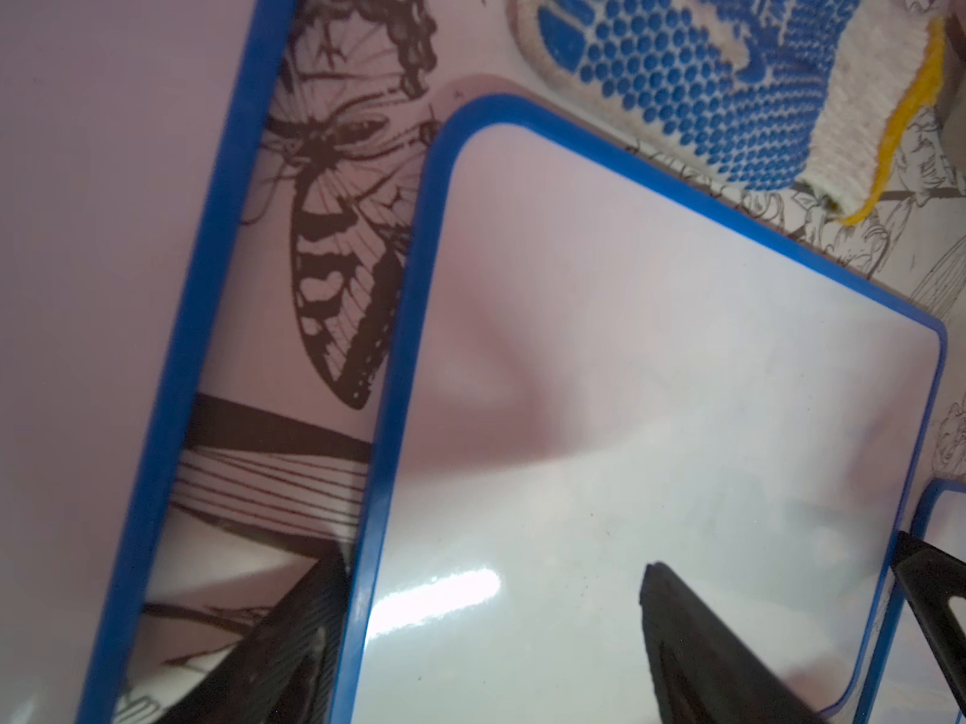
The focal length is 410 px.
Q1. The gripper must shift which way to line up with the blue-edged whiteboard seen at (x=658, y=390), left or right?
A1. right

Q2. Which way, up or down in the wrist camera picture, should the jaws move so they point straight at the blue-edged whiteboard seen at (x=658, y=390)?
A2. up

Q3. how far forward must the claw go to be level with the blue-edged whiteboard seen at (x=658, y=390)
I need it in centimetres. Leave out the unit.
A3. 4.6

